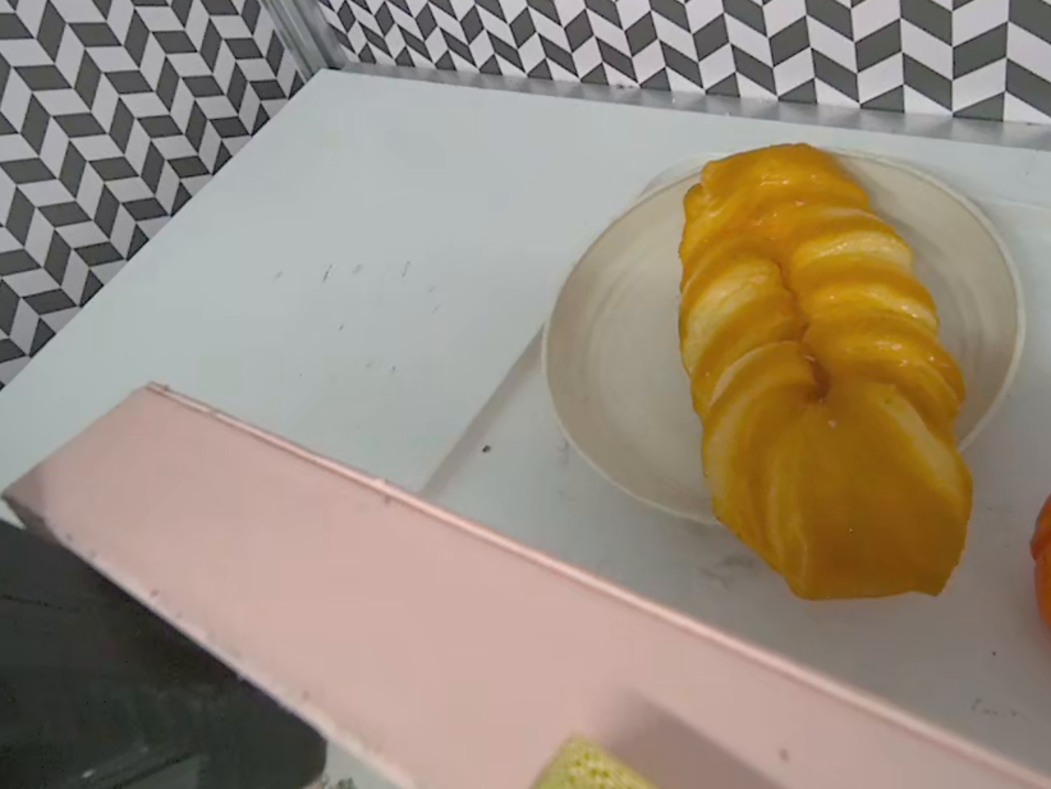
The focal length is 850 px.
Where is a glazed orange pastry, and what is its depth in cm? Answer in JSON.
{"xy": [829, 386], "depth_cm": 30.9}
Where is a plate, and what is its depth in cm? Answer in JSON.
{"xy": [615, 376], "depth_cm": 40.2}
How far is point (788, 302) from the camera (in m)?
0.348
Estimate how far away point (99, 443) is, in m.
0.132
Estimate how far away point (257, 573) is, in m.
0.105
